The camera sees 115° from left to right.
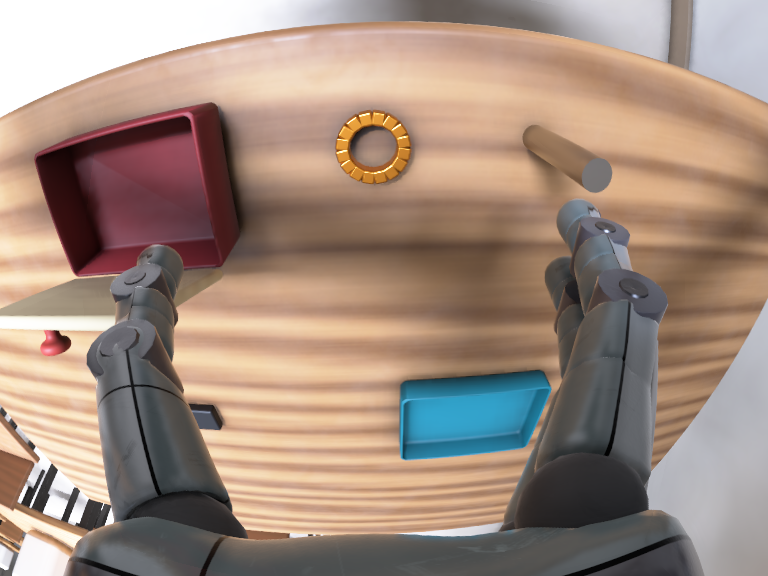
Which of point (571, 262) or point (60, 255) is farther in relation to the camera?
point (60, 255)

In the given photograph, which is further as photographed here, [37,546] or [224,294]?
[37,546]

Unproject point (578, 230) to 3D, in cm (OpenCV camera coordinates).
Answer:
(5.7, -1.7, 10.2)

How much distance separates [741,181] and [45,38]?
159.5 centimetres

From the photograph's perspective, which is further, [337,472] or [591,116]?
[337,472]

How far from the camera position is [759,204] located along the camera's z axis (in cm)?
27.6

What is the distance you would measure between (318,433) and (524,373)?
0.818ft

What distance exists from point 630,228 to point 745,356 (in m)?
0.811

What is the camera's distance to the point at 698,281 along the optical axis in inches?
13.04

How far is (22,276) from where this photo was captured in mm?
294

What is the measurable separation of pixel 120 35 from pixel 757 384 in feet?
6.210

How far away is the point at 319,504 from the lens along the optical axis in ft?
1.824

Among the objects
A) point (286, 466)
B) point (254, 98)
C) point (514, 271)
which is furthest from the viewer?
point (286, 466)

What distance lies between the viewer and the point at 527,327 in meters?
0.352

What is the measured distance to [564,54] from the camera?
8.46 inches

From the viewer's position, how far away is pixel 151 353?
7.5 centimetres

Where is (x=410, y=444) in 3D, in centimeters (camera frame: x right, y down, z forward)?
(3.3, 19.2, 44.4)

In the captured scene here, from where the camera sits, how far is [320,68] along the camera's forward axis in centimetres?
22.1

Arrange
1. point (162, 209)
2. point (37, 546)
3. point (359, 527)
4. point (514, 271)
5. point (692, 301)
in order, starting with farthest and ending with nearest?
point (37, 546), point (359, 527), point (692, 301), point (514, 271), point (162, 209)

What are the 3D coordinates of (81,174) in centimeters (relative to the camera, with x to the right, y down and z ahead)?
(-25.4, -9.5, 24.1)

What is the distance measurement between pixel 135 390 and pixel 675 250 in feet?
1.399

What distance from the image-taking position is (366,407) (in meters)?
0.408

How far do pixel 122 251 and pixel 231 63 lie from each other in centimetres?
18.3
